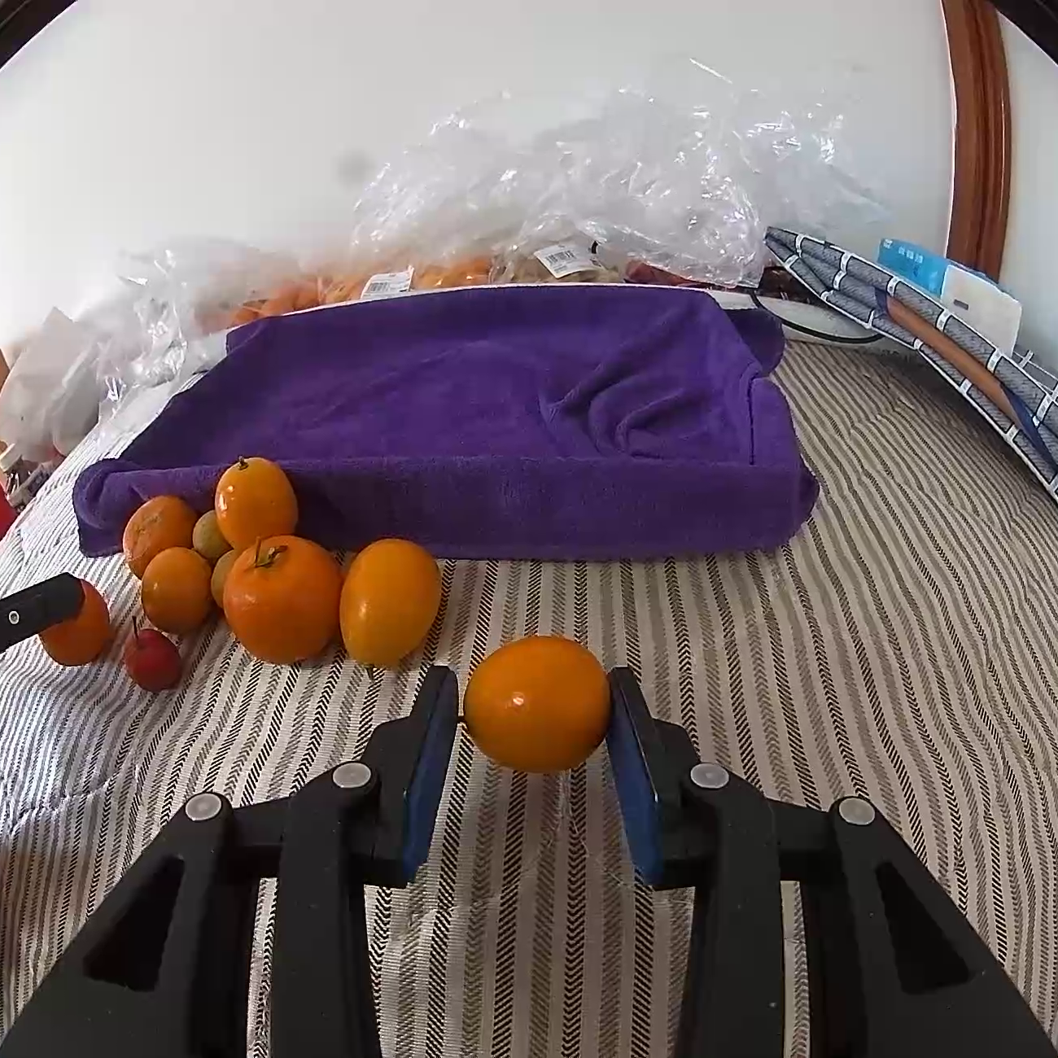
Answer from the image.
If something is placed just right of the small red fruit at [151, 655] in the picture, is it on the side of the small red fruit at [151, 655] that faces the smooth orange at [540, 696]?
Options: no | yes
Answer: yes
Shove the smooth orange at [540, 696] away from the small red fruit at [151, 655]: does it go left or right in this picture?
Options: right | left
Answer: right
